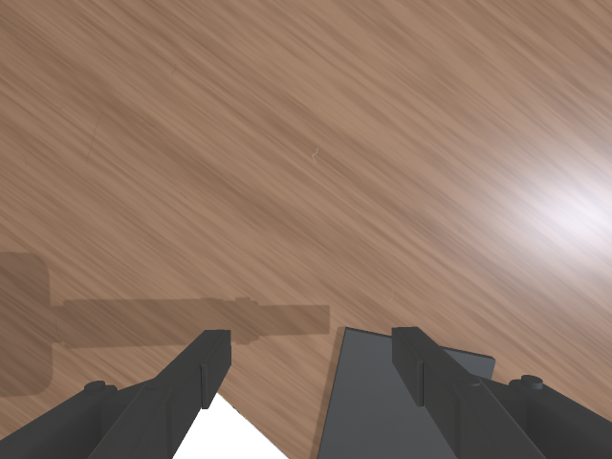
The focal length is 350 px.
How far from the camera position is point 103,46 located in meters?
0.166

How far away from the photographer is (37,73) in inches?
6.57

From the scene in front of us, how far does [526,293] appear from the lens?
0.565 ft

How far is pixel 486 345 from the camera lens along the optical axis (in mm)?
174

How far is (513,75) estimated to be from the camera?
0.166 metres

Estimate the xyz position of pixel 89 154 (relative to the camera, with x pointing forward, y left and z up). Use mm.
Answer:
(169, 104, 36)

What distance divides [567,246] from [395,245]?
84 millimetres

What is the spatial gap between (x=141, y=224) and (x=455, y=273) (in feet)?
0.510

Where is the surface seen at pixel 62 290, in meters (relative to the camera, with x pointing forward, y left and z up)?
(0.173, 0.120, -0.030)

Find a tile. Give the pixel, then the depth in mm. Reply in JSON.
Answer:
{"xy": [382, 404], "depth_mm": 172}

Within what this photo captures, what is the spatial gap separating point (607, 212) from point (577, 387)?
88 millimetres

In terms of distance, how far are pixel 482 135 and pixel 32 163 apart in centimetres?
21.7

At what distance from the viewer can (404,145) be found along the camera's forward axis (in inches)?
6.62

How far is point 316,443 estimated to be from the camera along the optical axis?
0.177 m

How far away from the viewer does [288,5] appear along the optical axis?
16.4 cm
